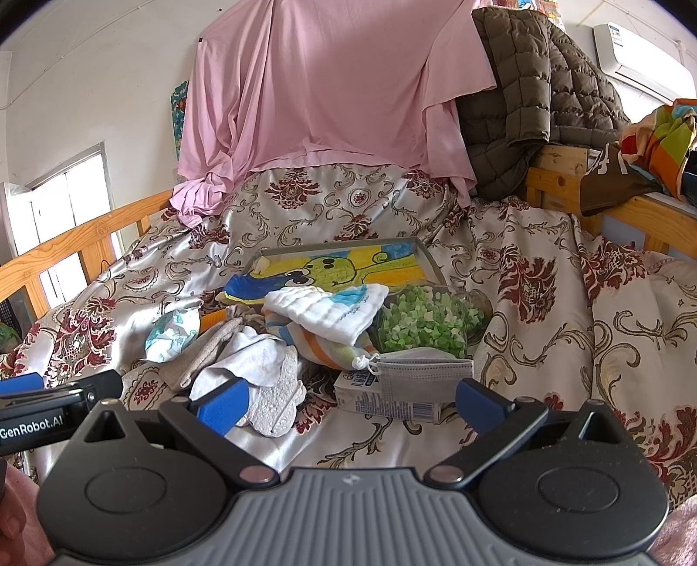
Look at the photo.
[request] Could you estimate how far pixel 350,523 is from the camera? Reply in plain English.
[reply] Around 0.044 m.
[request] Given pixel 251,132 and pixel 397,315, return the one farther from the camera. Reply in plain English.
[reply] Farther: pixel 251,132
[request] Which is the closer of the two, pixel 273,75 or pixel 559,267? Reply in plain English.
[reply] Pixel 559,267 sits closer.
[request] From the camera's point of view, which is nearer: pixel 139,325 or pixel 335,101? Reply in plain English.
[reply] Pixel 139,325 sits closer.
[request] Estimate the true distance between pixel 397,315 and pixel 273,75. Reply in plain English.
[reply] Around 1.169 m.
